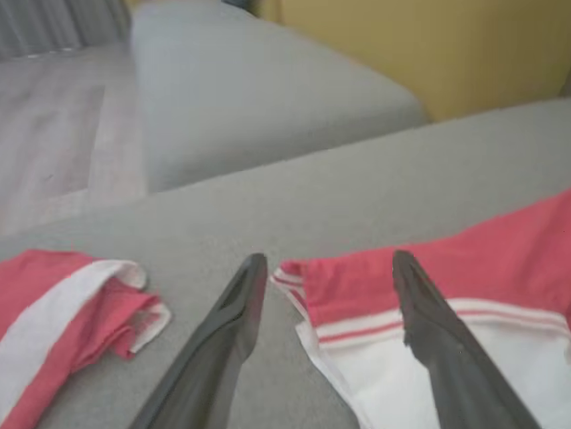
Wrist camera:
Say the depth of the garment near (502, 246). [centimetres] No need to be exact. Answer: Estimated at 23 cm.
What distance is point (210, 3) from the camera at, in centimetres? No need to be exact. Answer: About 184 cm from the camera.
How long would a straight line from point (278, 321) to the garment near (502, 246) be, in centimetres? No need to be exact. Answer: About 18 cm, straight-line.
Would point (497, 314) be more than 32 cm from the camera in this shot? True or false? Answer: False
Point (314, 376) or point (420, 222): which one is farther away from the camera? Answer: Point (420, 222), by depth.
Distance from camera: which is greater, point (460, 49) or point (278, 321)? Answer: Point (460, 49) is deeper.
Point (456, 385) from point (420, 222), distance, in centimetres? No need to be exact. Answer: Approximately 25 cm.
